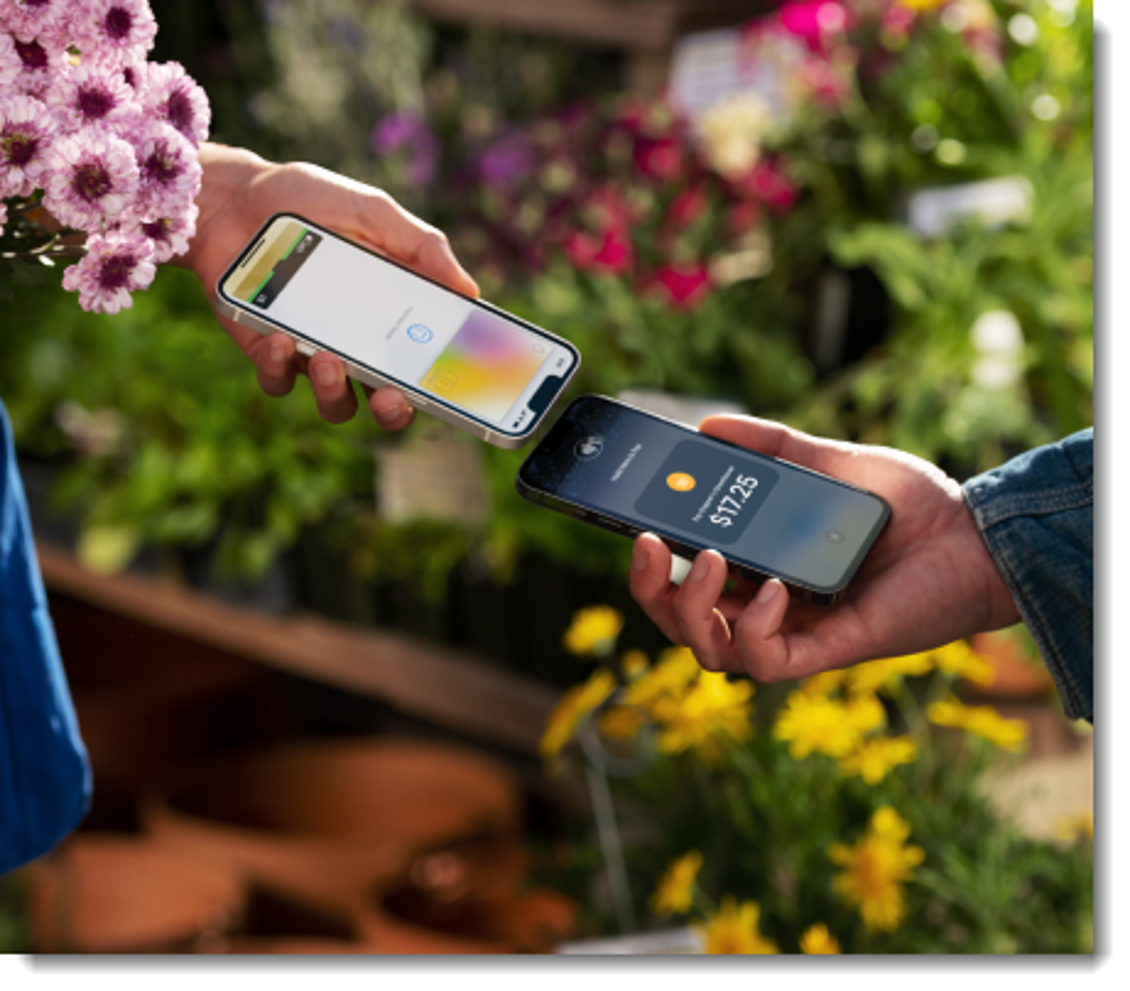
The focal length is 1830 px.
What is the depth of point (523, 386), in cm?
70.8
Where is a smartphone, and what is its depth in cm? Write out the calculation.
Position in the image: (704, 499)
Edges: (538, 445), (866, 548)
Apparent size = √((866 − 538)² + (548 − 445)²) = 344 px
Actual size ≈ 13.4 cm
Distance = focal length × actual size ÷ apparent size = 1830 × 13.4 ÷ 344 = 71.3 cm
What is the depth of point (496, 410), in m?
0.70
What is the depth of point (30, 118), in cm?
59.8
